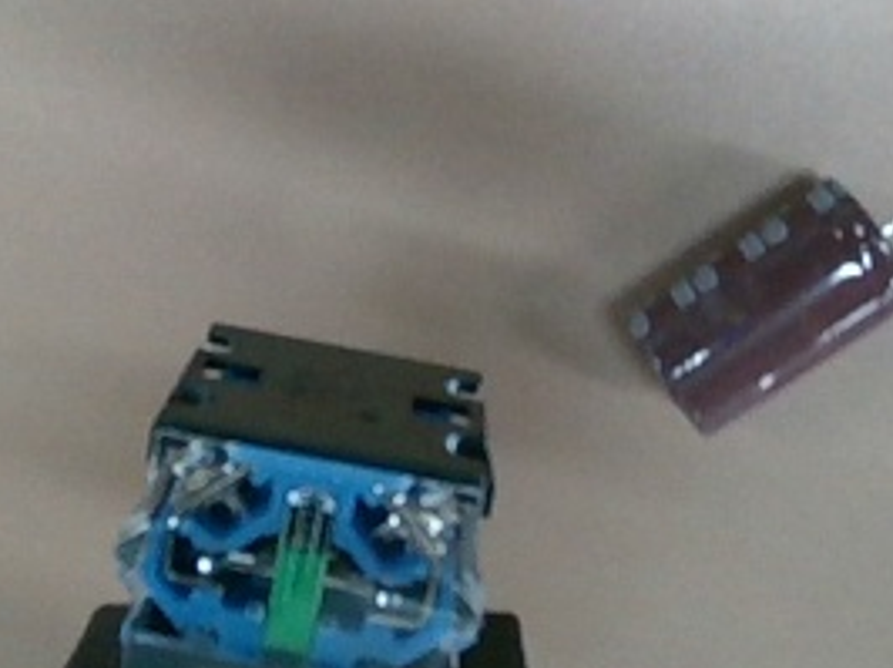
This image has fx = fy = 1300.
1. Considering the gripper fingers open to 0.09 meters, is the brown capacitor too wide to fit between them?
no
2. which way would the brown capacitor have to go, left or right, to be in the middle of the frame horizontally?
left
